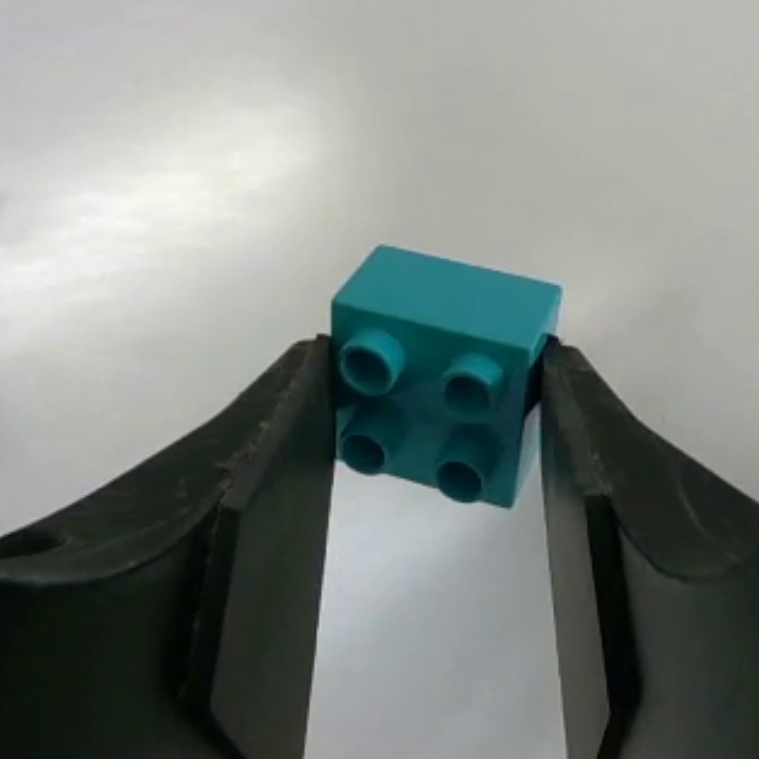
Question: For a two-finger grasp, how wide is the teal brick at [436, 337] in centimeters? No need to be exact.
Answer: 3cm

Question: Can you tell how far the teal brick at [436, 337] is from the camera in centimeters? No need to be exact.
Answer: 14cm

